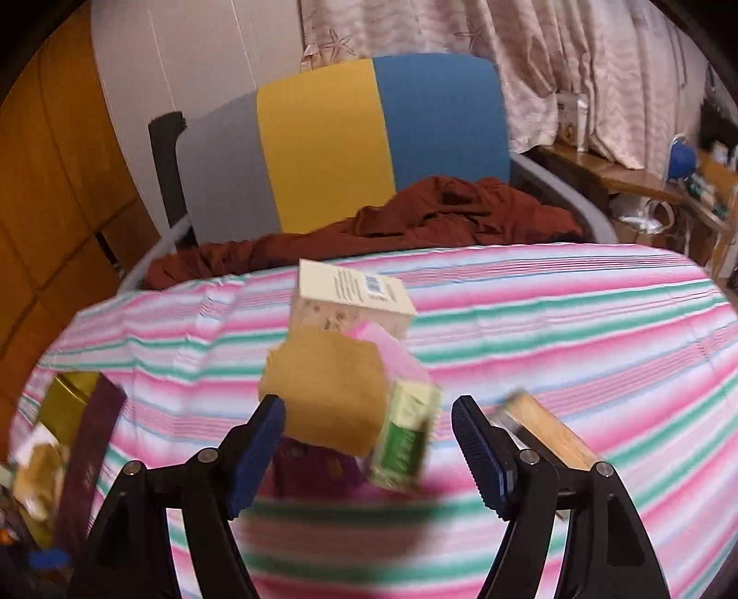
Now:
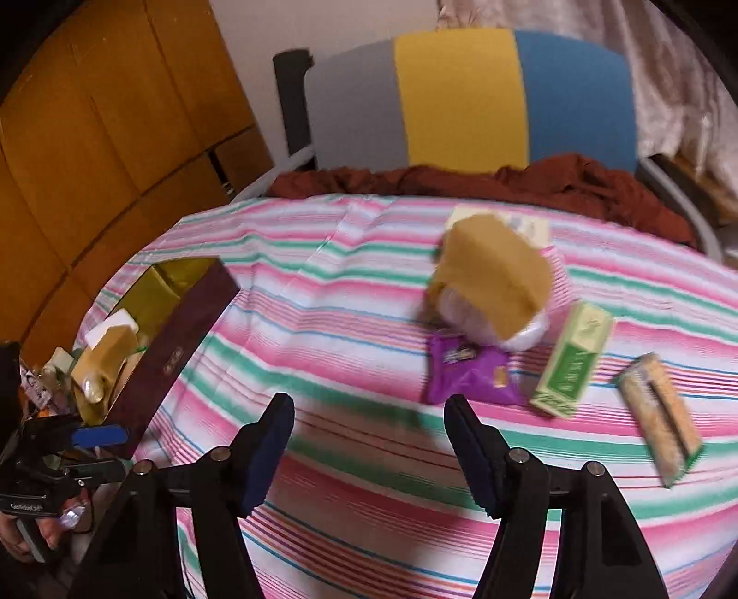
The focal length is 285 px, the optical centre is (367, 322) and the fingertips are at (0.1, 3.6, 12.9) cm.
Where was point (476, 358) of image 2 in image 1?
[306, 455]
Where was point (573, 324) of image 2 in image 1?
[397, 407]
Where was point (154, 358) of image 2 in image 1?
[73, 476]
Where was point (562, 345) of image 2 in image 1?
[383, 431]
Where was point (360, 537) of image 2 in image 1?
out of view
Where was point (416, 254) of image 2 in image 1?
[264, 341]
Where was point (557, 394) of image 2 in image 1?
[392, 473]
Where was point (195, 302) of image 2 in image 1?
[94, 416]
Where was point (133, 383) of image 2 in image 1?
[64, 500]
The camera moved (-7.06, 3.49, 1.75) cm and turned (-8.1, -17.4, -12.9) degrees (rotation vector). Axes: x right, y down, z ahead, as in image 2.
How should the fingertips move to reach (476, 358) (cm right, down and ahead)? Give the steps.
Same point in image 1: (306, 455)
Lens distortion: too large to triangulate
Depth ≈ 17.1 cm
Right of the camera ≈ 6.9 cm
Down from the camera ≈ 2.3 cm
Offset = (right, down, depth) - fingertips = (6.9, 2.3, 17.1) - (0.1, 3.6, 12.9) = (6.8, -1.3, 4.2) cm
Between the fingers? no
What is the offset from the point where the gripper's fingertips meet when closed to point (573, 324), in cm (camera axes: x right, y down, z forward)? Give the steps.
Same point in image 1: (397, 407)
Lens distortion: too large to triangulate
Depth ≈ 13.6 cm
Right of the camera ≈ 12.2 cm
Down from the camera ≈ 0.1 cm
Offset = (right, down, depth) - fingertips = (12.2, 0.1, 13.6) - (0.1, 3.6, 12.9) = (12.1, -3.5, 0.7) cm
Between the fingers? no
